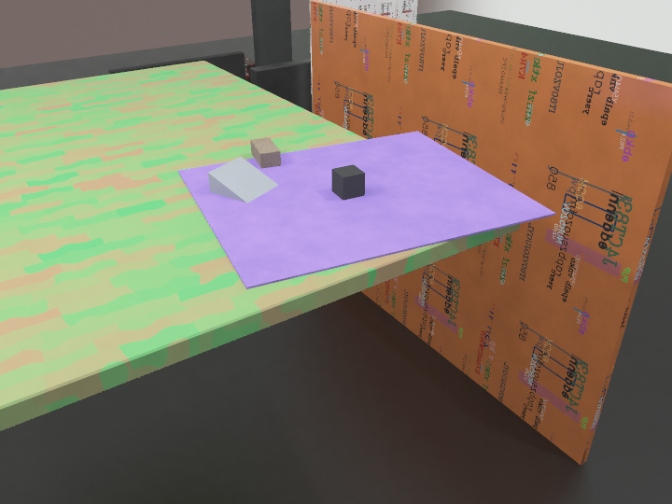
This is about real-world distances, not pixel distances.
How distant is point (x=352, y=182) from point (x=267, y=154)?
177 millimetres
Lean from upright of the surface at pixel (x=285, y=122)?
90°
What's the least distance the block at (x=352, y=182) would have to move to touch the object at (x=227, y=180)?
85 millimetres
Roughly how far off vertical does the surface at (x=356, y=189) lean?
0°
